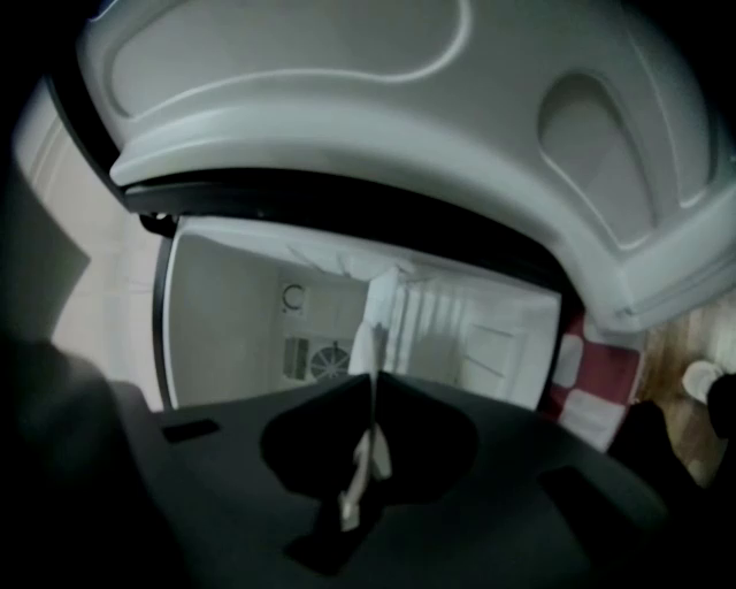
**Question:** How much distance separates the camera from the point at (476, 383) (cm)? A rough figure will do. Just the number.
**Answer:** 24

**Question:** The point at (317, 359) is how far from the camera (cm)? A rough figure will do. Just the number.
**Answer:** 30

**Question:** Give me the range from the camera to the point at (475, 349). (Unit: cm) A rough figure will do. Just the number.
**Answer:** 27

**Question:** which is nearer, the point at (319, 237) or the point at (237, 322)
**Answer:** point at (319, 237)

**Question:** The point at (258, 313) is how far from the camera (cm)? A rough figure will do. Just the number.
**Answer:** 24

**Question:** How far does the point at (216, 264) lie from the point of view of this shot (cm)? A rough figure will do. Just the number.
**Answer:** 14

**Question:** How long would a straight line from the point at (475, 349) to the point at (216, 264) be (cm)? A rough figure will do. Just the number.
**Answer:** 39

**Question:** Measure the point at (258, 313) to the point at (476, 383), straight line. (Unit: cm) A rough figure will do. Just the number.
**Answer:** 38

